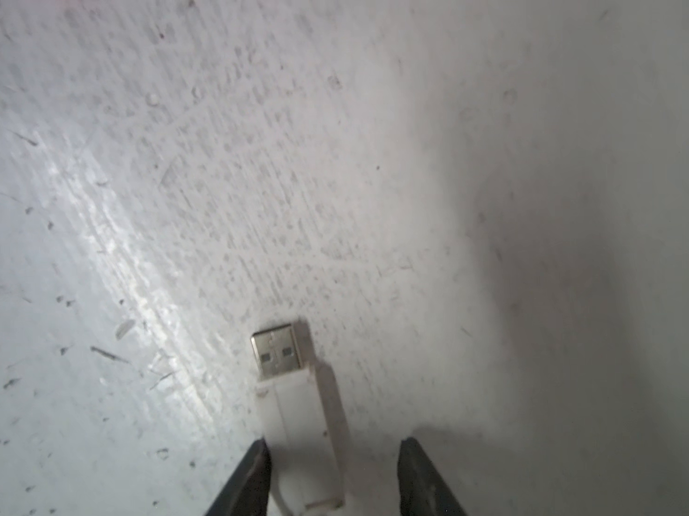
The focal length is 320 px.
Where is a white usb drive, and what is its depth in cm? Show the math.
Position in the image: (302, 436)
Opposite edges: (267, 330), (314, 515)
Size in pixels = √((314 - 267)² + (515 - 330)²) = 191 px
Actual size ≈ 5.5 cm
Distance from the camera = focal length · actual size / size in pixels = 320 · 5.5 / 191 = 9.2 cm
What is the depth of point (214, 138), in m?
0.085
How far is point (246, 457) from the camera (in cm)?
8.4
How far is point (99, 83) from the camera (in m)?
0.081
